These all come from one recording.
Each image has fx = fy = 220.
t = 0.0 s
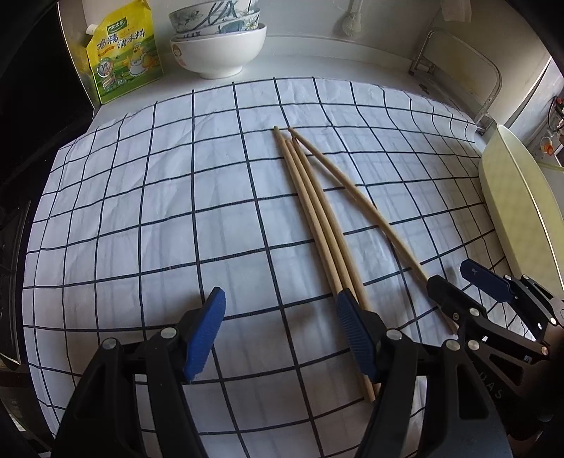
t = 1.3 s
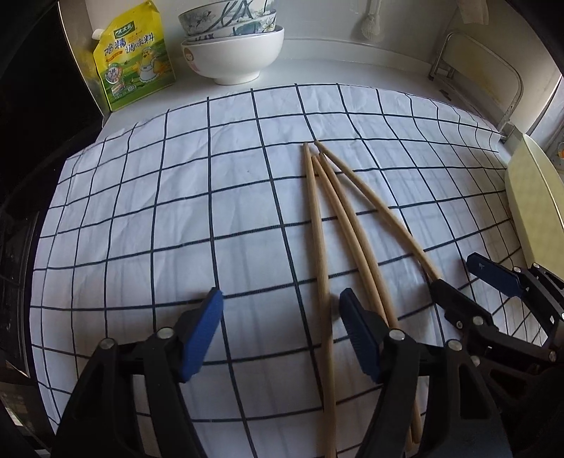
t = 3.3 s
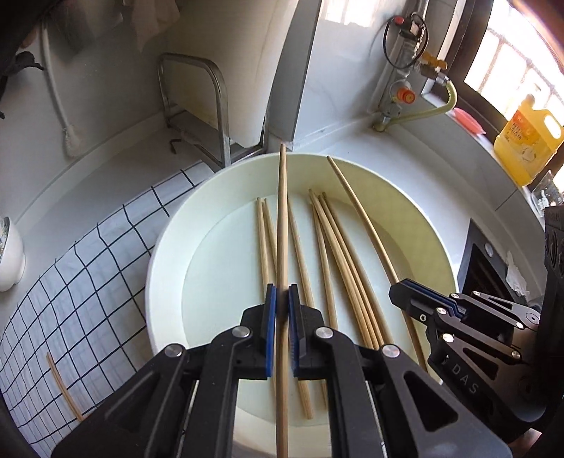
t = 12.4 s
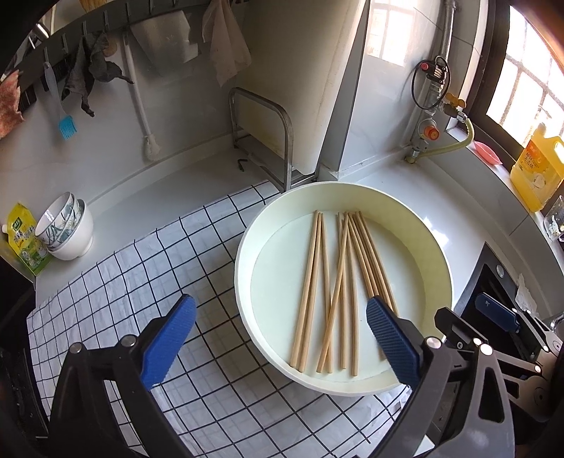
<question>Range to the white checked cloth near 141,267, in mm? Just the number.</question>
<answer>308</answer>
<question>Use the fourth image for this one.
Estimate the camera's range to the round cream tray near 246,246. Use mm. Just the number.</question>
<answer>262</answer>
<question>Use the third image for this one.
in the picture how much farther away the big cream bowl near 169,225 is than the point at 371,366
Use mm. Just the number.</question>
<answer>96</answer>
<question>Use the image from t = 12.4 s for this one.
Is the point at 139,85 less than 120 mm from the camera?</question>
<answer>no</answer>
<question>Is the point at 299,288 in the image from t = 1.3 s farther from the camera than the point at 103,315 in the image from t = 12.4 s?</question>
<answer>no</answer>
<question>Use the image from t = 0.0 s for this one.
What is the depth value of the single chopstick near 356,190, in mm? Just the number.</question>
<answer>165</answer>
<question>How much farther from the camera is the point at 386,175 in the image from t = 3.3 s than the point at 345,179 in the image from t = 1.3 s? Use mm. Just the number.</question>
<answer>198</answer>
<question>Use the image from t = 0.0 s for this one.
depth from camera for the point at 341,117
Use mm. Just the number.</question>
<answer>210</answer>
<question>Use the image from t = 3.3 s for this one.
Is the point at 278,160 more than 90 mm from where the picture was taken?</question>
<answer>yes</answer>
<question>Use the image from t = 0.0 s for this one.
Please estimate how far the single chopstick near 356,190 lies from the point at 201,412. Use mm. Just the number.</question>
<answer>198</answer>
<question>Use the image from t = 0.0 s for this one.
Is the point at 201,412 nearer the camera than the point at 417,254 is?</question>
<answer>yes</answer>
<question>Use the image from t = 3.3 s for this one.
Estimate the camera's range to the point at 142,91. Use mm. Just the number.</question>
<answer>267</answer>
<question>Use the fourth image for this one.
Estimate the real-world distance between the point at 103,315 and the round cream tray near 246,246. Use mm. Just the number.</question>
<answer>286</answer>
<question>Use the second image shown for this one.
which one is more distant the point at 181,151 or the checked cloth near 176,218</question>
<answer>point at 181,151</answer>
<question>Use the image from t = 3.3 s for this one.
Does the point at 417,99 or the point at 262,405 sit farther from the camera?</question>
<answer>point at 417,99</answer>
